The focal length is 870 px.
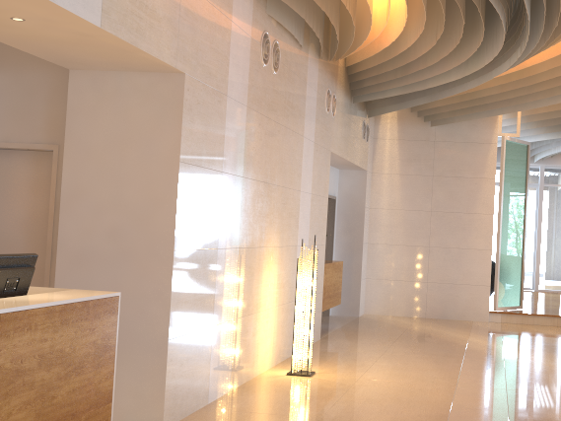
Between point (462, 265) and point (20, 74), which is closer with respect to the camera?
point (20, 74)

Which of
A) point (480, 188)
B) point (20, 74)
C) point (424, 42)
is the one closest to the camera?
point (20, 74)

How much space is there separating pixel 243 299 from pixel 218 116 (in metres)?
1.89

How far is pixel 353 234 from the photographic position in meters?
15.5

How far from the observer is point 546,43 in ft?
32.1

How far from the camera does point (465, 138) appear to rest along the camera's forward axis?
1570 cm

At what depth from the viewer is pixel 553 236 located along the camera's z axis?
22326mm

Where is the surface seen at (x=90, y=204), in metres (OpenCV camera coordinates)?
(-1.39, -0.05, 6.68)

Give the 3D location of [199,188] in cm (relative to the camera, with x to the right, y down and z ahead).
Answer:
(-62, -17, 698)

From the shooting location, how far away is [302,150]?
10.4 metres

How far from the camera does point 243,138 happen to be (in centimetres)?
804

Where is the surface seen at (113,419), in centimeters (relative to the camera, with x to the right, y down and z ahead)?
(-120, 152, 659)

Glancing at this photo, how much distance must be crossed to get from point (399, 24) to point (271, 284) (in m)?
3.60

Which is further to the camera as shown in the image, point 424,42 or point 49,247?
point 424,42

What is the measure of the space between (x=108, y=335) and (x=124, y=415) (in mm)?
1264

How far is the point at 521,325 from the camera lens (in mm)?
15074

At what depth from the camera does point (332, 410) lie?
736 cm

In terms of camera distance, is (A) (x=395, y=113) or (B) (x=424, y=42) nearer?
(B) (x=424, y=42)

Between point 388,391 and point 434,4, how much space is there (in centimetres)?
469

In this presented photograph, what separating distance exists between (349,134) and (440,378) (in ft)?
17.4

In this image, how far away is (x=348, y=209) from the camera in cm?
1558

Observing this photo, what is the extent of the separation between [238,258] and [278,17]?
2547mm

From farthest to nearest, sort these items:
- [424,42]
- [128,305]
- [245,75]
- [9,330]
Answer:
1. [424,42]
2. [245,75]
3. [128,305]
4. [9,330]
